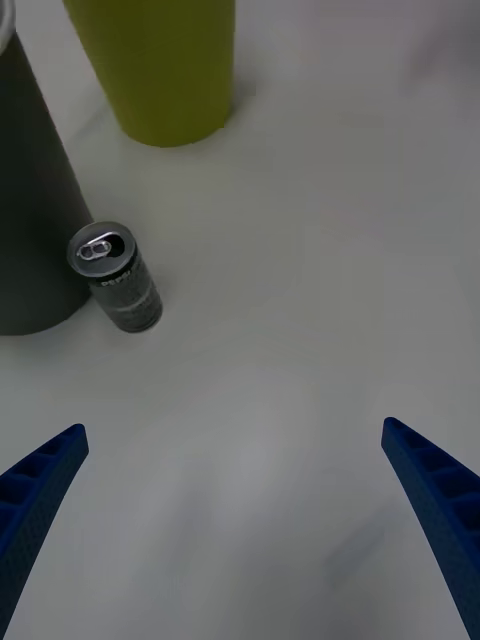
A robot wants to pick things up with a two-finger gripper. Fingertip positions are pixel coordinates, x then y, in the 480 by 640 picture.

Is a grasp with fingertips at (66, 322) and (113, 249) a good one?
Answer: No

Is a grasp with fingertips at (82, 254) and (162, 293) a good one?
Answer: No

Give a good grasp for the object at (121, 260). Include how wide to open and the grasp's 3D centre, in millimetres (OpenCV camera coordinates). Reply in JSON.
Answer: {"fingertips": [[94, 307], [139, 236]], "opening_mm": 74, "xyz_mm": [-101, -43, 328]}

